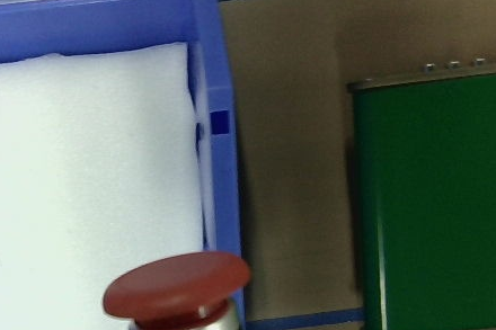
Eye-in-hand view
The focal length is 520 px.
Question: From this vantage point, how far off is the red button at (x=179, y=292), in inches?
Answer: I'd estimate 4.9in.

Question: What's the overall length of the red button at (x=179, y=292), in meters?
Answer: I make the red button at (x=179, y=292) about 0.037m.

